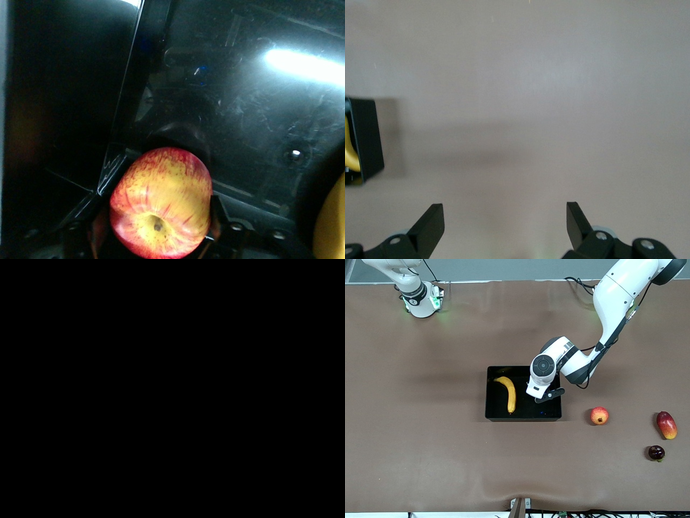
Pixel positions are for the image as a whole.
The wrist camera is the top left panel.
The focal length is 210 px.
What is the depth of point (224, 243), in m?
0.09
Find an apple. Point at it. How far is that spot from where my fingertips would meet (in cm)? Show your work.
Where the fingertips would meet: pixel (161, 210), depth ≈ 16.4 cm
Apple: pixel (161, 202), depth ≈ 12.2 cm
Ahead = object depth - fingertip depth = 12.2 - 16.4 = -4.2 cm
Right of the fingertips ≈ 0.3 cm
Down from the fingertips ≈ -2.1 cm
Total distance = √(ahead² + right² + down²) = √((-4.2)² + 0.3² + (-2.1)²) = 4.7 cm
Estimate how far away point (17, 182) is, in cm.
9.5
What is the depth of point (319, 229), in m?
0.17
